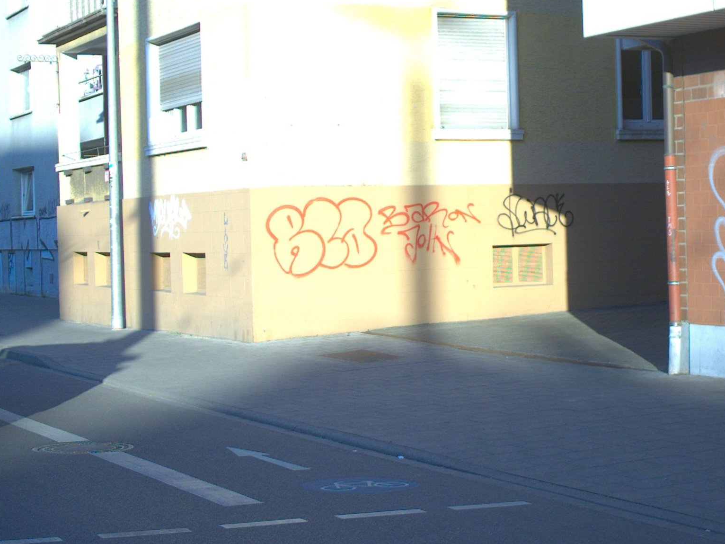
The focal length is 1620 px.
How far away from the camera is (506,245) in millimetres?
23623

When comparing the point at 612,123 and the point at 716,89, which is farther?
the point at 612,123

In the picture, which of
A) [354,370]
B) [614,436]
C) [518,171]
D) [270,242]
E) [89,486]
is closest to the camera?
[89,486]

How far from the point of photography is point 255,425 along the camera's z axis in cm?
1393

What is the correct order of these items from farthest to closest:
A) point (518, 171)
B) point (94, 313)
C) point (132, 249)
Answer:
point (94, 313) > point (132, 249) > point (518, 171)

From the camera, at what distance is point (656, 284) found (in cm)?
2463

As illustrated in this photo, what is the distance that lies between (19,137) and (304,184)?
2549 centimetres

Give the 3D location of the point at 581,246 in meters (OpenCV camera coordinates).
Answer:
(3.23, -0.37, 24.01)

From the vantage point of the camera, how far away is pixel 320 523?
882 centimetres

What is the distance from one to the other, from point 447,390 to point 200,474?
519cm

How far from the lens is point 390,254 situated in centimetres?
2274

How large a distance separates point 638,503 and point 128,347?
45.4 feet

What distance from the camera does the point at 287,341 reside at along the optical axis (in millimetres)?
21690

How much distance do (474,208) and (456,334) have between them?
2.69 m

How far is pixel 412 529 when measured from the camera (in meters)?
8.66

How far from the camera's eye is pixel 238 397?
15939 mm

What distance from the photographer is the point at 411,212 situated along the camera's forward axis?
22859mm

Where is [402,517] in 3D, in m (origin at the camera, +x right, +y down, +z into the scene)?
(0.23, 1.36, 9.06)

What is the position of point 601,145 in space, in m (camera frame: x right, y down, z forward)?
(3.57, -1.88, 24.23)

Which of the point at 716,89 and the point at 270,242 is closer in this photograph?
the point at 716,89

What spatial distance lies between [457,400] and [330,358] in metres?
5.02

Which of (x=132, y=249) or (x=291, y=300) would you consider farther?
(x=132, y=249)

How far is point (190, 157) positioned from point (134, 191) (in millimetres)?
2756
